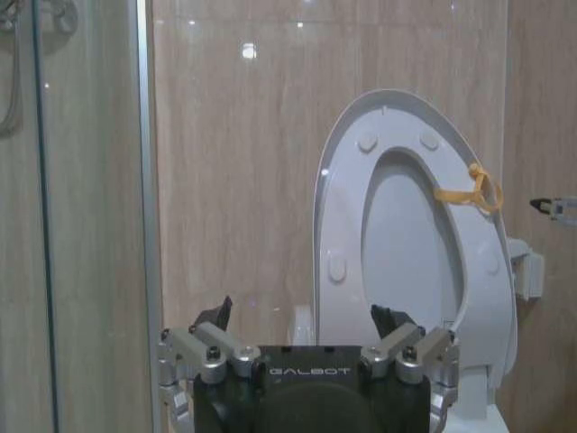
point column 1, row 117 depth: 785mm
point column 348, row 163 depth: 563mm
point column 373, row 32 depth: 858mm
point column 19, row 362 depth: 791mm
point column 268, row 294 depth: 865mm
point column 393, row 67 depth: 864mm
